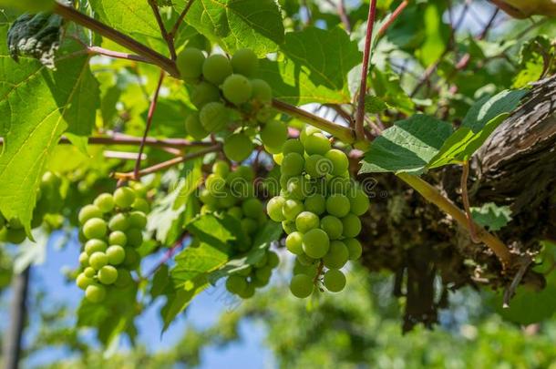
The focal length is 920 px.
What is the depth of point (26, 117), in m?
0.652
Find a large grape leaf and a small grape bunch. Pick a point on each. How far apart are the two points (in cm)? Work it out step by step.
Large grape leaf: at (314, 66), depth: about 68.8 cm
Small grape bunch: at (318, 210), depth: about 53.9 cm
Offset across the image: about 10.3 cm
Depth offset = 68.8 - 53.9 = 14.9 cm
Distance = sqrt(offset across the image^2 + depth offset^2) = sqrt(10.3^2 + 14.9^2) = 18.1 cm
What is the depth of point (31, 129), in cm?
65.6
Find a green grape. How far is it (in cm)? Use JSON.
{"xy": [190, 64], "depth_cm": 48.8}
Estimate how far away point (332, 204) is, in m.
0.538
